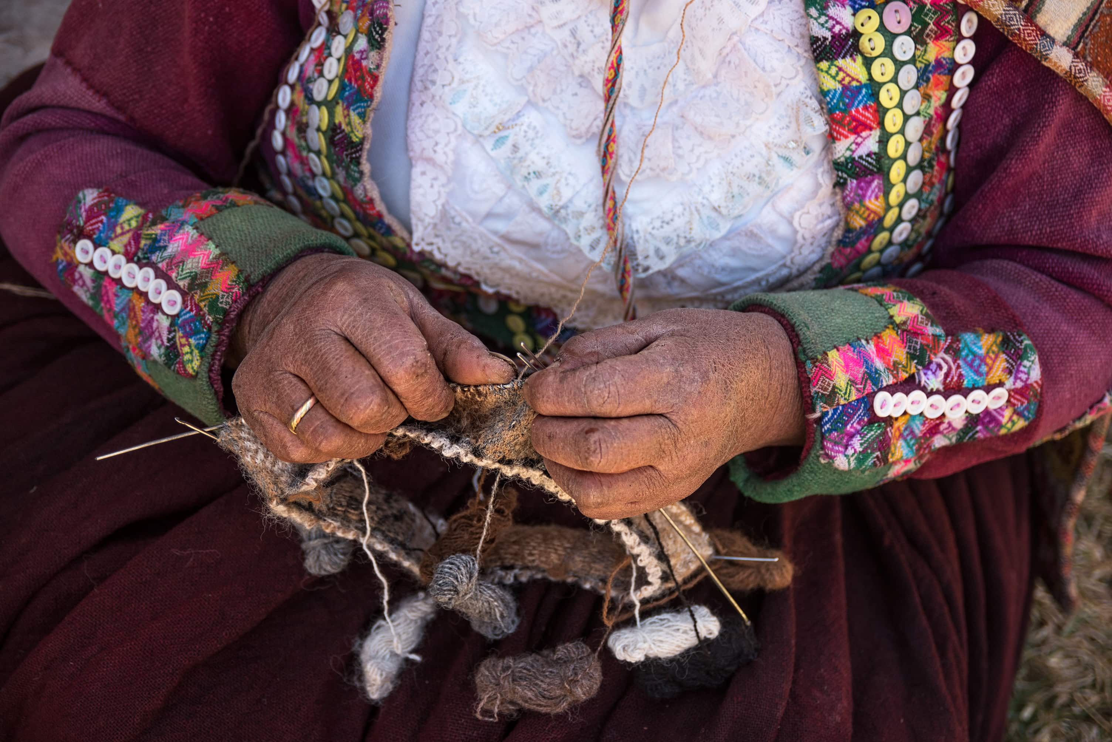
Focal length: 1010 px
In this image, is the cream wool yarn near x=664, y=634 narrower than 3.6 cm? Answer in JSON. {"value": true}
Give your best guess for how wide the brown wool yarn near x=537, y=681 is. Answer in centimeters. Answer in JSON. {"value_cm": 2.2}
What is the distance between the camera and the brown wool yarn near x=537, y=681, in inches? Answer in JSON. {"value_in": 13.9}
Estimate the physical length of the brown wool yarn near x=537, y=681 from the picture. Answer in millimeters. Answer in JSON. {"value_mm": 45}
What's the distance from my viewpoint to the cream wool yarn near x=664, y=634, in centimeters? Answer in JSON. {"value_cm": 37.3}
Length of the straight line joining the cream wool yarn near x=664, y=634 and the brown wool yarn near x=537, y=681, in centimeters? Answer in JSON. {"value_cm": 5.2}
